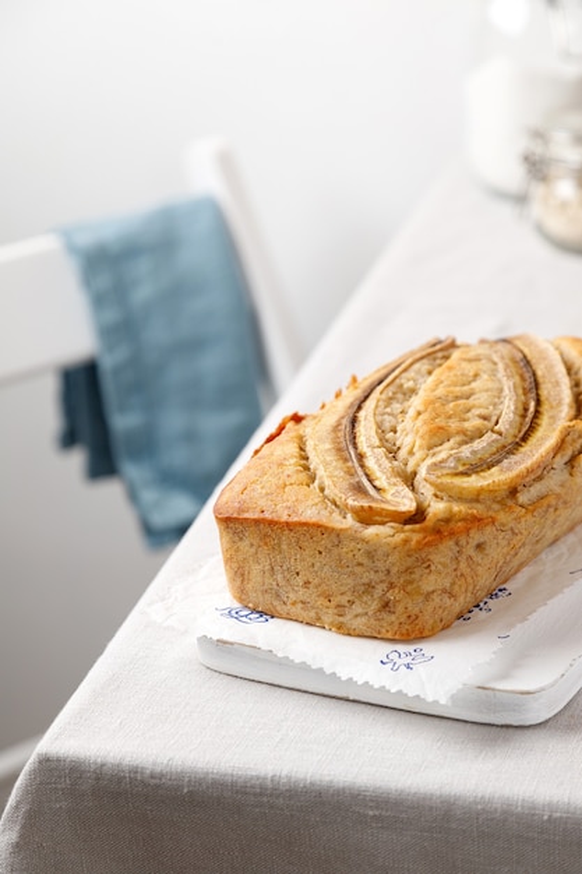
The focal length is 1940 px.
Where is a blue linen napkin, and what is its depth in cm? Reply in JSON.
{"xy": [163, 360], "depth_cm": 156.4}
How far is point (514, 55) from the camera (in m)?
1.519
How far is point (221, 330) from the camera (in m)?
1.564
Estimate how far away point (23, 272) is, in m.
1.478
